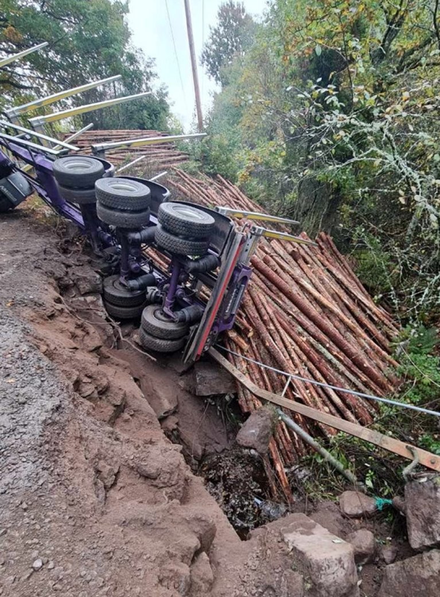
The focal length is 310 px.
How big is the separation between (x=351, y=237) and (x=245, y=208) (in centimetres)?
250

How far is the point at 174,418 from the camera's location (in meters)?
3.58

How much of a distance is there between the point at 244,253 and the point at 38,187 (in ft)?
13.8

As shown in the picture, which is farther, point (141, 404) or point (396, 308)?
point (396, 308)

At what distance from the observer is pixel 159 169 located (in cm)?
905

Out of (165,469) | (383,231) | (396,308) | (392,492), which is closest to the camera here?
(165,469)

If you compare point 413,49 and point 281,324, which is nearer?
point 281,324

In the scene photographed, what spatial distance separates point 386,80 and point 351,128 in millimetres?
758

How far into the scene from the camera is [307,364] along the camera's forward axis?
3.72m

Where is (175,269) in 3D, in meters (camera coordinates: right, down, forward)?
(-0.54, -0.35, 3.74)

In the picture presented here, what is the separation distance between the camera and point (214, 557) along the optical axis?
6.38ft

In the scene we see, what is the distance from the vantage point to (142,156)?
26.6ft

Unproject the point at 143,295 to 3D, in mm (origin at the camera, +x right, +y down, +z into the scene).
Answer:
(-1084, -41, 4426)

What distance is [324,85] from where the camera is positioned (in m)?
6.09

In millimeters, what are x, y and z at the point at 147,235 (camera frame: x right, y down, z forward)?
(-904, -776, 3865)

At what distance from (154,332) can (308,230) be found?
413 cm

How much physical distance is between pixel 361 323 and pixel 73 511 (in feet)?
13.2

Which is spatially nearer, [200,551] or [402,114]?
[200,551]

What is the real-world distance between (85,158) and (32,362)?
3367mm

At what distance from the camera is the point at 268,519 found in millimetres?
3000

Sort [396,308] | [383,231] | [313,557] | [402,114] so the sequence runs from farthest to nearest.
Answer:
[383,231]
[396,308]
[402,114]
[313,557]

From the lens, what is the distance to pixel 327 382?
369cm

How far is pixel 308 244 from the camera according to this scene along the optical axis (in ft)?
16.9
